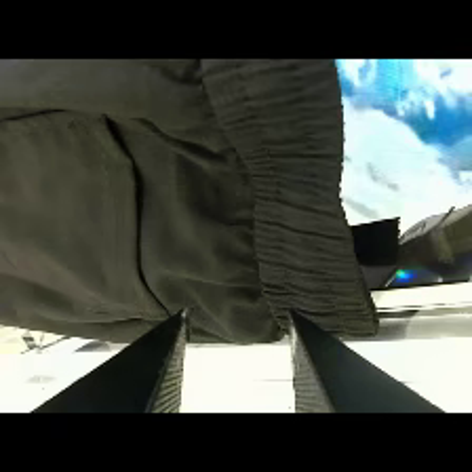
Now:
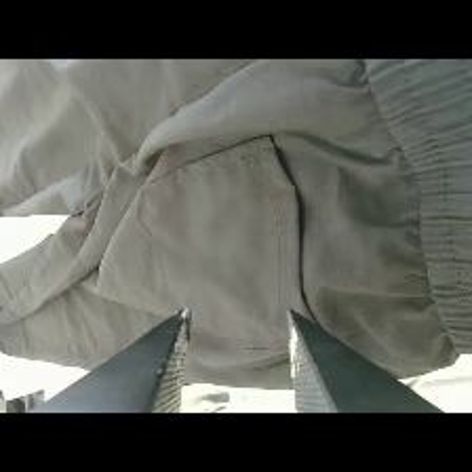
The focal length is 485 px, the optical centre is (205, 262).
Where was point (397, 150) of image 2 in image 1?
[232, 151]
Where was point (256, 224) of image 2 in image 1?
[91, 196]
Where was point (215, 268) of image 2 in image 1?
[50, 234]
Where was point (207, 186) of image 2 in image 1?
[32, 146]
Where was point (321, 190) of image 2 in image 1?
[159, 173]
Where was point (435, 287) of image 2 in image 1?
[265, 285]
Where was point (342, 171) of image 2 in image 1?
[180, 158]
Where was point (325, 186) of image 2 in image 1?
[163, 169]
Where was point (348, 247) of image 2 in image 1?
[186, 235]
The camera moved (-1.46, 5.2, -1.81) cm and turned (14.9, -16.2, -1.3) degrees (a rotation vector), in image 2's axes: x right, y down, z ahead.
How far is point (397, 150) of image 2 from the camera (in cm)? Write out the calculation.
Same point in image 1: (232, 151)
Lens distortion: small
Corrected for the turn = (232, 151) rotated by (-14.9, 16.2, 1.3) degrees = (375, 279)
Shift in y = 279 − 150 = 129 px
Pixels from centre = 279 − 262 = 17 px
Depth = (focal length × move down − pixels from centre × move ahead) ÷ shift = (485 × 5.2 − 17 × (-1.81)) ÷ 129 = (2522 − (-30.77)) ÷ 129 = 2552.77 ÷ 129 = 19.8 cm
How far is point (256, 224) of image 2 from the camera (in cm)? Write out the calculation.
Same point in image 1: (91, 196)
Lens distortion: small
Corrected for the turn = (91, 196) rotated by (-14.9, 16.2, 1.3) degrees = (231, 323)
Shift in y = 323 − 224 = 99 px
Pixels from centre = 323 − 262 = 61 px
Depth = (focal length × move down − pixels from centre × move ahead) ÷ shift = (485 × 5.2 − 61 × (-1.81)) ÷ 99 = (2522 − (-110.41)) ÷ 99 = 2632.41 ÷ 99 = 26.6 cm
